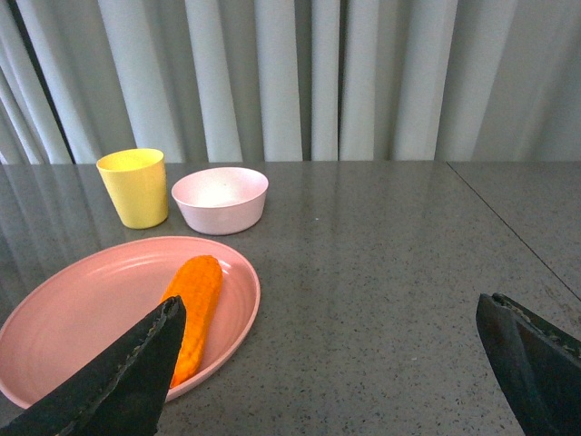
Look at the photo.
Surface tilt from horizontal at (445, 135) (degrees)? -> 87
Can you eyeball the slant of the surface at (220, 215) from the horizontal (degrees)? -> 75
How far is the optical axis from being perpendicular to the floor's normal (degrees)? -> 29
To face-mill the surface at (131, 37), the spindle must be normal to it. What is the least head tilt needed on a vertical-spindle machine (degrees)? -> 85
